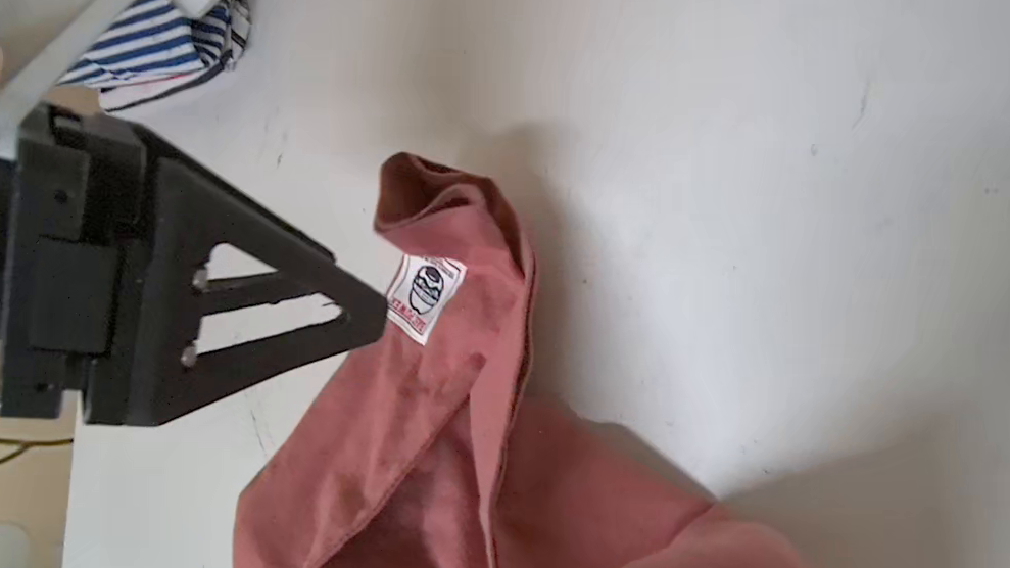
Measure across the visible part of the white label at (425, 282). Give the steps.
True size ≈ 3.6 cm
Endpoints: (402, 329), (438, 257)
Apparent size = √((438 - 402)² + (329 - 257)²) = 80 px
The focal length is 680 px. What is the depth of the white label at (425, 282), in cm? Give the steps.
Depth = focal length · true size / apparent size = 680 · 3.6 / 80 = 30.6 cm
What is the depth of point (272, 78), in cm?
42.8
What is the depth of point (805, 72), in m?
0.220
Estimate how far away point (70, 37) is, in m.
0.190
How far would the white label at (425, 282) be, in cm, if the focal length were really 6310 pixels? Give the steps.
Depth = focal length · true size / apparent size = 6310 · 3.6 / 80 = 283.9 cm
